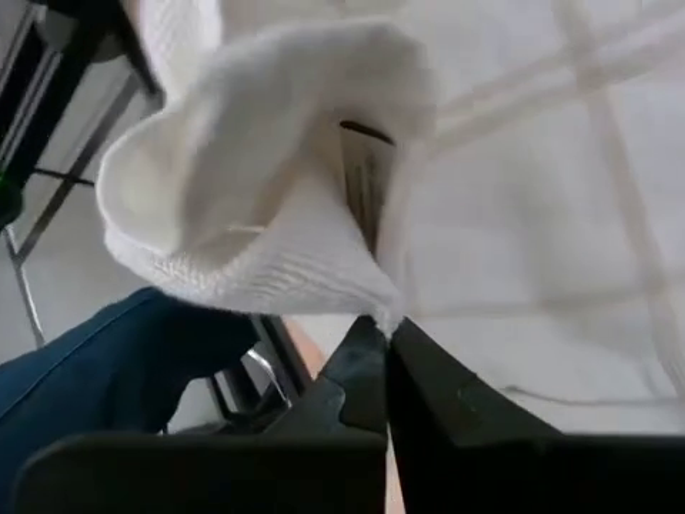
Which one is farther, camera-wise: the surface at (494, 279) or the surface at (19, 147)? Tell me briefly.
The surface at (19, 147) is further away.
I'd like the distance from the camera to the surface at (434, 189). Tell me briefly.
It's roughly 17.0 centimeters from the lens.
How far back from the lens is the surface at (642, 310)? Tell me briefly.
Looks like 13.2 centimeters.
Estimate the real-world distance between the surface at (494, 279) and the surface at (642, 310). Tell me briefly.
4.4 centimeters or so.
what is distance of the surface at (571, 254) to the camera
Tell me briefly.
Somewhere near 14.3 centimeters.
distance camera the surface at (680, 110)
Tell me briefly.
It's roughly 12.6 centimeters from the lens.
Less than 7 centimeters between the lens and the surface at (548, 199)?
no
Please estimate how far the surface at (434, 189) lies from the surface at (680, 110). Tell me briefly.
It comes to 7.6 centimeters.
